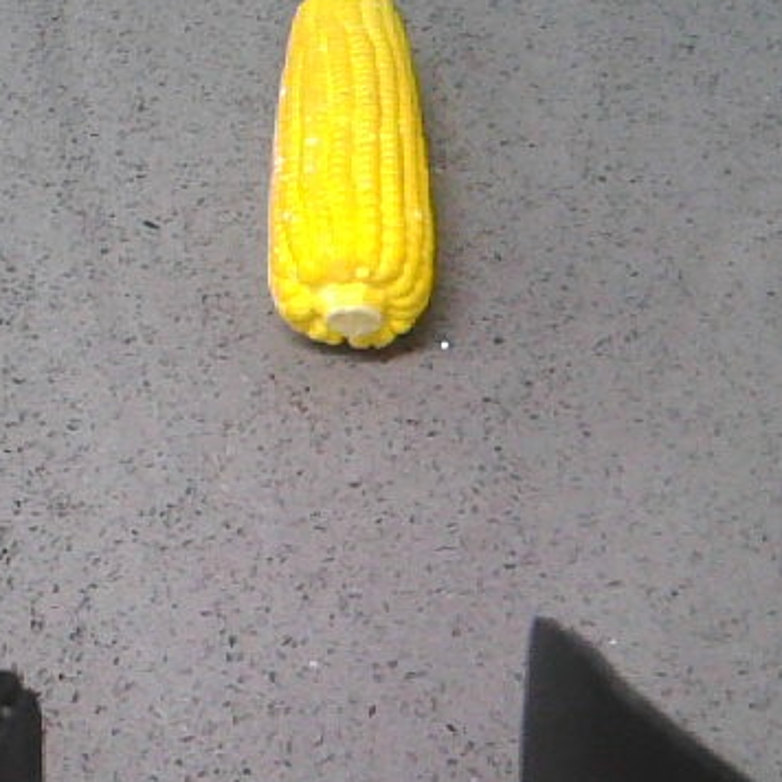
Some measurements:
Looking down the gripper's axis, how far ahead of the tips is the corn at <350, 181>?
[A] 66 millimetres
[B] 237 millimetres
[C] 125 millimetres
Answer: B
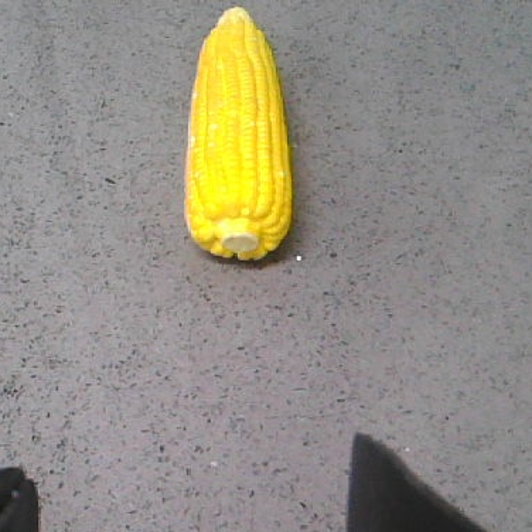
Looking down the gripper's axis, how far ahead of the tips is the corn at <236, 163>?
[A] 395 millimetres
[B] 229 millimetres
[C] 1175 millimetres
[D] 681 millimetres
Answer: B
